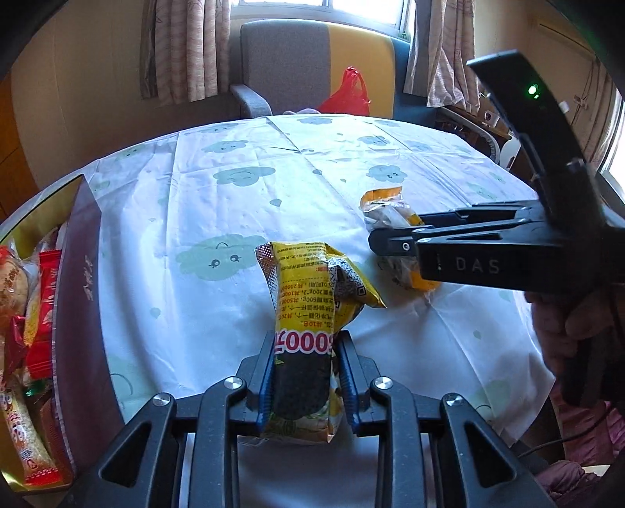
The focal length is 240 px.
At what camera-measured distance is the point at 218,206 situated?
0.679ft

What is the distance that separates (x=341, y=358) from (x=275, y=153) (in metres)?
0.275

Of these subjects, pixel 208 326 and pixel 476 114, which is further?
pixel 476 114

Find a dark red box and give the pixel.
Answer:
(78, 289)

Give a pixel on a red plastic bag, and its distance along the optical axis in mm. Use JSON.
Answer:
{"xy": [347, 93], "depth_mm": 600}

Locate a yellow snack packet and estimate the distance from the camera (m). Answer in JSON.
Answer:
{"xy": [312, 296], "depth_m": 0.104}

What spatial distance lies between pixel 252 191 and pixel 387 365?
197mm

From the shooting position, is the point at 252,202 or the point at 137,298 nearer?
the point at 137,298

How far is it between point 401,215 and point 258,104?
0.605 meters

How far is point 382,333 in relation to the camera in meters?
0.138

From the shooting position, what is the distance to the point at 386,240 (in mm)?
153

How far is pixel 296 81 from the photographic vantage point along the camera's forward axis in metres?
0.802

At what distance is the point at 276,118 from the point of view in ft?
1.256

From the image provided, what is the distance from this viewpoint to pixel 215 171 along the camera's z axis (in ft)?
0.819

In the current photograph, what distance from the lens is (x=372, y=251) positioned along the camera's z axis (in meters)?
0.166

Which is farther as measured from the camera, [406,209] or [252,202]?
[252,202]

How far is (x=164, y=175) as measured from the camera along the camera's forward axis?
236 millimetres

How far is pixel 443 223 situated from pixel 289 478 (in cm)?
19.3

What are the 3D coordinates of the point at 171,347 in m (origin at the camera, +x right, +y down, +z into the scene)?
(-0.077, 0.043, 0.117)

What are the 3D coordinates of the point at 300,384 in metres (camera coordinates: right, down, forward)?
(-0.003, 0.044, 0.088)
